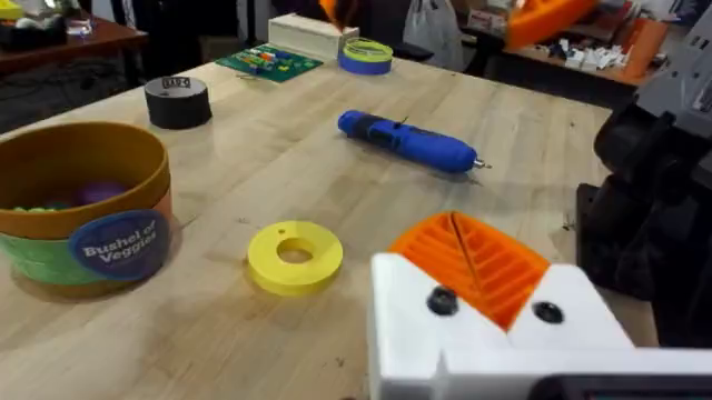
Could you tell me the width of the black tape roll, in cm? Return JSON.
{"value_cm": 8.5}
From this vantage point, how far off is the black tape roll, in cm? Return JSON.
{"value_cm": 56.9}
what is distance of the bucket to the camera
I need it in cm. Return JSON.
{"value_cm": 27.8}
